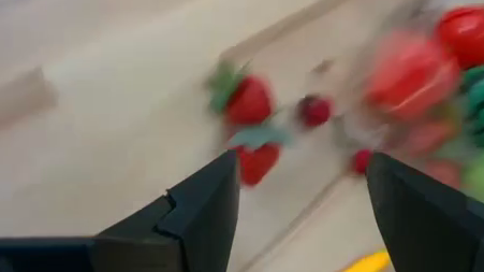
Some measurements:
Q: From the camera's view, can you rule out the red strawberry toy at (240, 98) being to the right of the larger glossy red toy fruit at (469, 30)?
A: yes
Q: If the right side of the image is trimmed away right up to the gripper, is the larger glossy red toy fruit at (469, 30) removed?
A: yes
